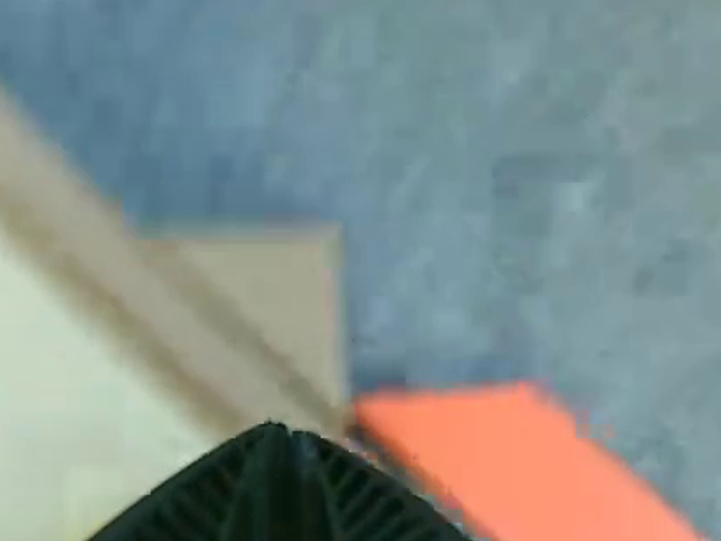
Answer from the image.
Work out whether the spot at (627, 270) or the spot at (151, 151) is the more distant one. Answer: the spot at (627, 270)
When you look at this photo, can you tell me which of the two, the spot at (36, 50) or the spot at (608, 25), is positioned farther away from the camera that took it? Answer: the spot at (608, 25)
Depth check: is the spot at (608, 265) in front of the spot at (156, 417) from the camera's point of view? Yes or no? Answer: no
Work out how far the spot at (408, 355) is from the camera's viewpoint. Round it. Answer: roughly 15 cm
Straight-line distance, the spot at (608, 25) to the spot at (408, 355)? Round it. Answer: roughly 9 cm
